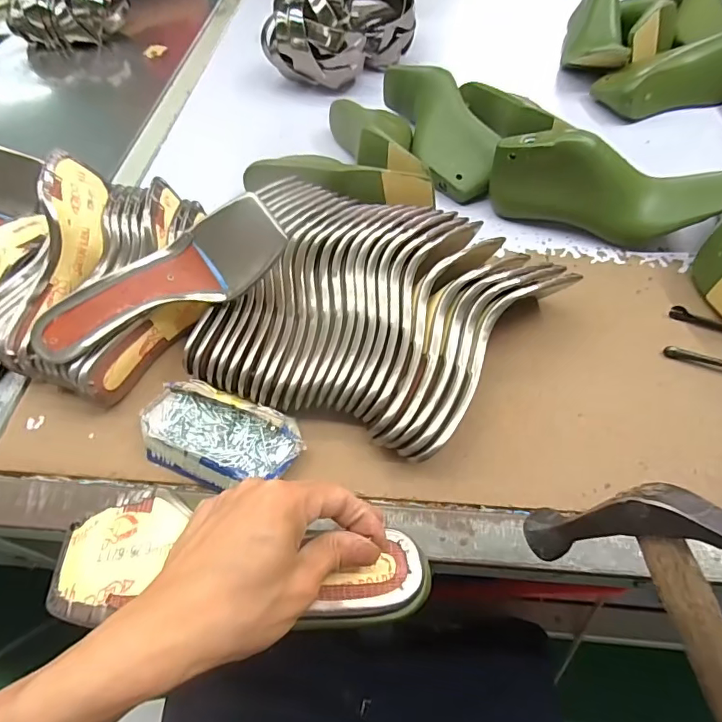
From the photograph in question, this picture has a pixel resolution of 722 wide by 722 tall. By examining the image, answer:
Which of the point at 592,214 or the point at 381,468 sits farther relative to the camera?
the point at 592,214

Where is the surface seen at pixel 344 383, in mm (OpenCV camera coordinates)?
(-13, 18, 390)

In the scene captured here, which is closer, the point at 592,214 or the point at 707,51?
the point at 592,214

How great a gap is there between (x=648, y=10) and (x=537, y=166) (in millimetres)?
396

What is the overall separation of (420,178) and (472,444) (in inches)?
10.95

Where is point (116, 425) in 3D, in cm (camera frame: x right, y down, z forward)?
(-22.1, 5.8, 43.2)

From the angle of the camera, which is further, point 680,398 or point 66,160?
point 66,160

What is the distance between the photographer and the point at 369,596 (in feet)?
0.912

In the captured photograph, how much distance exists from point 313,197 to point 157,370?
9.09 inches

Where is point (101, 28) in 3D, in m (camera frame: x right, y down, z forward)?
(-0.464, -0.595, 0.858)

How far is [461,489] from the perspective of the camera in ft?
1.236

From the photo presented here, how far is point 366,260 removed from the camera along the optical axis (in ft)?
1.462

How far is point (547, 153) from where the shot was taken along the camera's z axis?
488 mm

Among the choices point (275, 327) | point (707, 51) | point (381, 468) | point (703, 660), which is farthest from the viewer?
point (707, 51)

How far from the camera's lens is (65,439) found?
42.5 cm

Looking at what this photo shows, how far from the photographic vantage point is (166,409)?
42.5cm

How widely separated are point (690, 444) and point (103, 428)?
1.640 ft

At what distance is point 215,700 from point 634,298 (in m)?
0.579

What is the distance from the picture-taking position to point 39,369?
42.3cm

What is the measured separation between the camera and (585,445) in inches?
15.43

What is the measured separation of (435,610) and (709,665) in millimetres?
444

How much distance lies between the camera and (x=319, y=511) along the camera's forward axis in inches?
9.88

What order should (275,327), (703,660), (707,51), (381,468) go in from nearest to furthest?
1. (703,660)
2. (381,468)
3. (275,327)
4. (707,51)
